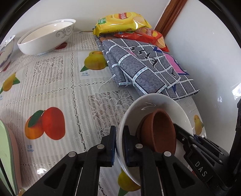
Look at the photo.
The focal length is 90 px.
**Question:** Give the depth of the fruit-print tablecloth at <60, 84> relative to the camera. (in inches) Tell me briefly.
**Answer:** From the lens, the fruit-print tablecloth at <60, 84> is about 5.6 inches away.

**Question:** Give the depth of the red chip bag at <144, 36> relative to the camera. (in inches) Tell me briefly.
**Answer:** From the lens, the red chip bag at <144, 36> is about 9.6 inches away.

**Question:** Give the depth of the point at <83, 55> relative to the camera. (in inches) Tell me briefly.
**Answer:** From the lens, the point at <83, 55> is about 7.4 inches away.

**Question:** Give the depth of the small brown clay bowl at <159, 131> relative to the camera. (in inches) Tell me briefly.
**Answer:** From the lens, the small brown clay bowl at <159, 131> is about 4.9 inches away.

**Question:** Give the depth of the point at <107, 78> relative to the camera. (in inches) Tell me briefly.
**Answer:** From the lens, the point at <107, 78> is about 7.0 inches away.

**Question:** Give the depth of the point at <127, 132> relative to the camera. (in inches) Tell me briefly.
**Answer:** From the lens, the point at <127, 132> is about 3.5 inches away.

